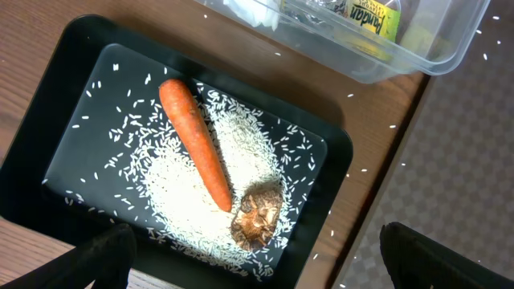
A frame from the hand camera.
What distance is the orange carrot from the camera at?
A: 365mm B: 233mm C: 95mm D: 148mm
B: 233mm
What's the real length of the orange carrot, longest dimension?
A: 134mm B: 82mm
A: 134mm
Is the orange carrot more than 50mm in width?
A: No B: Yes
A: No
